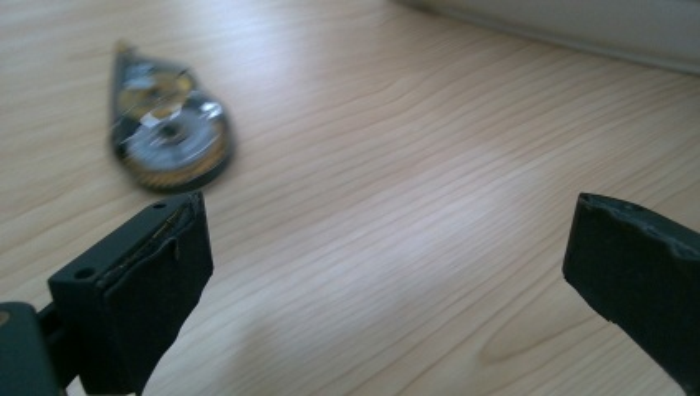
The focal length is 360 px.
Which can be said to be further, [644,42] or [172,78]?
[644,42]

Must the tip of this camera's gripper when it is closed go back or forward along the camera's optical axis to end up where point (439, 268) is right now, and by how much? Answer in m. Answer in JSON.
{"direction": "forward", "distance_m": 0.025}

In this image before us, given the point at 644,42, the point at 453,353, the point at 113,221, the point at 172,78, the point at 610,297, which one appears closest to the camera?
the point at 610,297

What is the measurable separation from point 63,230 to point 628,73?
295mm

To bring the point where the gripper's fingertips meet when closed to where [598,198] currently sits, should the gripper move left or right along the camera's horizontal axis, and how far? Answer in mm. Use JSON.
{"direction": "right", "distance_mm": 43}

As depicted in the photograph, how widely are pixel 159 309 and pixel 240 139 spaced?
111 mm

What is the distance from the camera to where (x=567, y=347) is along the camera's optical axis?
0.12m

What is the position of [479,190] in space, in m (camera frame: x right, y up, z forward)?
(0.057, 0.003, 0.157)

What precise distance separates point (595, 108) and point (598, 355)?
13.1 cm

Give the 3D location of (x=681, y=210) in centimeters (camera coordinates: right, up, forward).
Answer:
(14.6, -0.5, 15.7)

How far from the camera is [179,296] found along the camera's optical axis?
73mm

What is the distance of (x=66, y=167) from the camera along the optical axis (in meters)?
0.15

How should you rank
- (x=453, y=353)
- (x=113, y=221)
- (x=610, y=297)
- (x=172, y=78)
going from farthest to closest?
(x=172, y=78), (x=113, y=221), (x=453, y=353), (x=610, y=297)

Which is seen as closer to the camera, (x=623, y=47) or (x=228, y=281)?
(x=228, y=281)

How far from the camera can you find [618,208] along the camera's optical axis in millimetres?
71

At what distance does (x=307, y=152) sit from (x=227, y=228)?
4.9cm

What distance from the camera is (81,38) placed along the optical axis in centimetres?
20.1

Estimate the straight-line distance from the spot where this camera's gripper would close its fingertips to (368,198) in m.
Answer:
0.04

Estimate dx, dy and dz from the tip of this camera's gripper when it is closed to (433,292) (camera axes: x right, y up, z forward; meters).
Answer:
(0.021, -0.033, 0.020)

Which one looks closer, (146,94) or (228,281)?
(228,281)

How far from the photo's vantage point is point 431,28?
0.727ft

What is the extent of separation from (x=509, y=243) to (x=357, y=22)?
16.1cm

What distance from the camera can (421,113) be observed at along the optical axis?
0.594 ft

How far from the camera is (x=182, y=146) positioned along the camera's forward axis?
14.3 centimetres

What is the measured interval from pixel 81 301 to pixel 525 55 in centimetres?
23.7

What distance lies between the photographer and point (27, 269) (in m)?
0.13

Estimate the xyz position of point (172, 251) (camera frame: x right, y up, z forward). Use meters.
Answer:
(-0.035, -0.011, 0.071)
